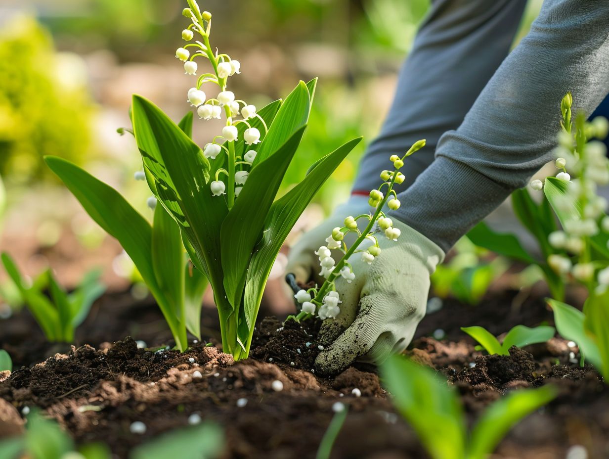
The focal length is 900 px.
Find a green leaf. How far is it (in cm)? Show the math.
Pixel: (285, 225)
Edges: (248, 342), (360, 137)
Apparent size = sqrt((360 - 248)**2 + (342 - 137)**2) = 234 px
Real size ~ 20.0 cm
Depth = focal length * real size / apparent size = 900 * 20.0 / 234 = 76.9 cm
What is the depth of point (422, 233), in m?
0.857
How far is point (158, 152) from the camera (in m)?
0.743
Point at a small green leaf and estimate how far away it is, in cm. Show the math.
Pixel: (485, 340)
Edges: (461, 327), (508, 354)
Apparent size = sqrt((508 - 461)**2 + (354 - 327)**2) = 54 px
Real size ~ 5.1 cm
Depth = focal length * real size / apparent size = 900 * 5.1 / 54 = 85.0 cm
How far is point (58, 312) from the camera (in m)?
1.000
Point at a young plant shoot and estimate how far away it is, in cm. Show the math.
Pixel: (336, 242)
Edges: (299, 320), (422, 139)
Apparent size = sqrt((422 - 299)**2 + (320 - 139)**2) = 219 px
Real size ~ 18.8 cm
Depth = focal length * real size / apparent size = 900 * 18.8 / 219 = 77.3 cm
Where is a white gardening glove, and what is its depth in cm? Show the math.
Pixel: (379, 302)
Edges: (329, 374), (424, 236)
Apparent size = sqrt((424 - 329)**2 + (374 - 236)**2) = 168 px
Real size ~ 15.4 cm
Depth = focal length * real size / apparent size = 900 * 15.4 / 168 = 82.5 cm
